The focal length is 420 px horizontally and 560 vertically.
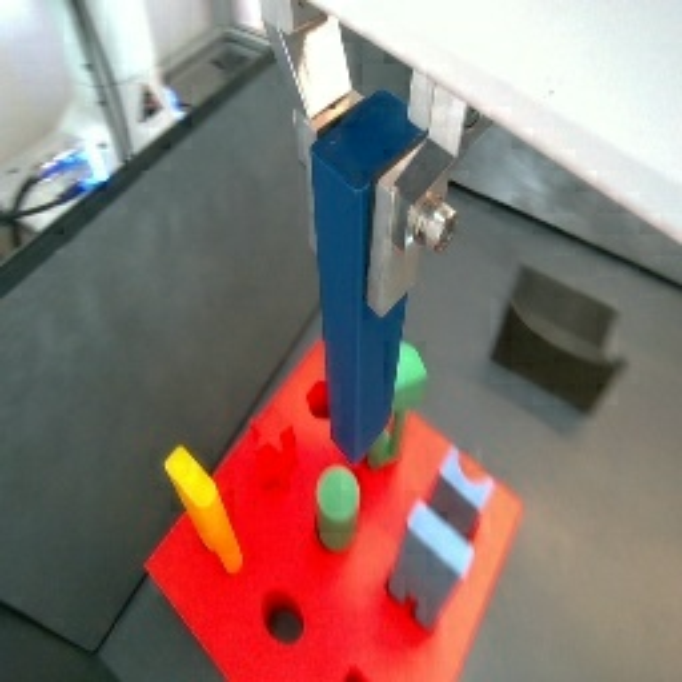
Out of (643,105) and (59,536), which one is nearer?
(643,105)

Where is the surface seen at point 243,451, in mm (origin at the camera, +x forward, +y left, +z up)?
(389, 83, -75)

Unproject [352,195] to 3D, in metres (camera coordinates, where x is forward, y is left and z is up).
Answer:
(0.116, -0.006, 0.031)

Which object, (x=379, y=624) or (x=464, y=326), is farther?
(x=464, y=326)

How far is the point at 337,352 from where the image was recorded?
18.1 cm

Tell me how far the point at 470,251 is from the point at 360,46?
11.09 inches

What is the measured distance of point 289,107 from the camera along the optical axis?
525 mm

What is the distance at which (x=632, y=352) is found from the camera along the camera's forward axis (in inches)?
20.20

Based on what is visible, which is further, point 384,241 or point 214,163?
point 214,163

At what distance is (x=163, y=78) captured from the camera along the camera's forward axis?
2.887 ft

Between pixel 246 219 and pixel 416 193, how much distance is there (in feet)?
1.288

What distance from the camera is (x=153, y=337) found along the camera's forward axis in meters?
0.398

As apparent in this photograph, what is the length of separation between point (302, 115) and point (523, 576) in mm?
383

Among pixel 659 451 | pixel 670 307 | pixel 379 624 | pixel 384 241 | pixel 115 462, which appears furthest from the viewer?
pixel 670 307

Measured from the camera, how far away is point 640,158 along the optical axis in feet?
0.198

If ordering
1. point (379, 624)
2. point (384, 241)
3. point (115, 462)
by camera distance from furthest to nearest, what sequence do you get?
point (115, 462)
point (379, 624)
point (384, 241)

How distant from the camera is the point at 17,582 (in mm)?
319

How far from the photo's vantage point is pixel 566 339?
1.683 feet

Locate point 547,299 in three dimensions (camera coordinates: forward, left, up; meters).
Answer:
(0.525, -0.272, 0.042)

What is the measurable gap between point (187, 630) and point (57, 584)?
0.355ft

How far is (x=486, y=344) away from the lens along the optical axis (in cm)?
51.7

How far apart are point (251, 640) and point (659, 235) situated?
0.638 m

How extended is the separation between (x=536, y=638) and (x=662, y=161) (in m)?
0.390
